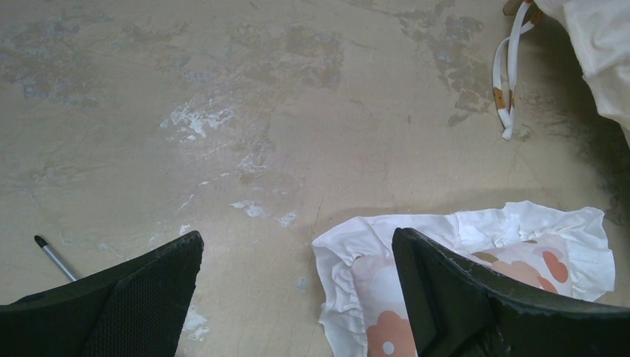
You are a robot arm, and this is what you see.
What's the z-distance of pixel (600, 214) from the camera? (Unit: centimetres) Maybe 32.0 centimetres.
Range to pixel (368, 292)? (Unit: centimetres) About 28.8 centimetres from the camera.
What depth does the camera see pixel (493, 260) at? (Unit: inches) About 12.1 inches.
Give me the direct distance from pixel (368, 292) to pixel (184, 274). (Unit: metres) I get 0.204 metres.
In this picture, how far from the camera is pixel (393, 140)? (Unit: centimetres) It's 38.5 centimetres away.
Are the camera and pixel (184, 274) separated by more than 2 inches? yes
